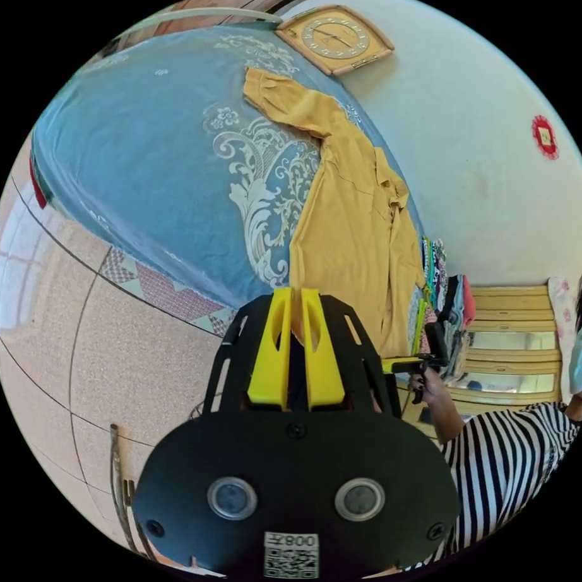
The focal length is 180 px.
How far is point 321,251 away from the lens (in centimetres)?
31.5

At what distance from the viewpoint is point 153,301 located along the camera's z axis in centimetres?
60.9

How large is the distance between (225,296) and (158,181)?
0.199 meters

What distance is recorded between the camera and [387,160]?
2.180 feet

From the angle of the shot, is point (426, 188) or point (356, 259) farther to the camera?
point (426, 188)

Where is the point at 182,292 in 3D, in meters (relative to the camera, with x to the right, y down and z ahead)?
(-0.471, 0.004, 0.684)

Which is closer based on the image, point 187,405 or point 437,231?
point 187,405

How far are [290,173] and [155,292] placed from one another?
2.267 feet

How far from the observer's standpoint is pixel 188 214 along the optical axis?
0.609 ft

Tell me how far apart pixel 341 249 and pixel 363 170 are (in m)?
0.333

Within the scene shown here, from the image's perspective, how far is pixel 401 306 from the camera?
598 mm

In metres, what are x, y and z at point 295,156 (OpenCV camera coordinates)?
(0.007, -0.260, 0.286)

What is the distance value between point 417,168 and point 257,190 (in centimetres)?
112.8

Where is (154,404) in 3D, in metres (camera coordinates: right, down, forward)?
(-0.645, 0.517, 0.569)

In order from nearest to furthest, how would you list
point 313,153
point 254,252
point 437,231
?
point 254,252 → point 313,153 → point 437,231

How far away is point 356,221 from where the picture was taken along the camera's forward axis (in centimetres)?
40.7

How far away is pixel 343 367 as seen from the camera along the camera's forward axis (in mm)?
71

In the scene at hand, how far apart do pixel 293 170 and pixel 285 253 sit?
16.3 cm

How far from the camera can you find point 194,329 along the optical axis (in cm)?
71.8

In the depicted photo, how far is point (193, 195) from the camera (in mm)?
185

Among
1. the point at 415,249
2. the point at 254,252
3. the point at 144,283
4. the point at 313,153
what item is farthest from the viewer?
the point at 415,249

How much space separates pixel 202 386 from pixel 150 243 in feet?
2.583

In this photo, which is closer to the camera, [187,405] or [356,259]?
[356,259]
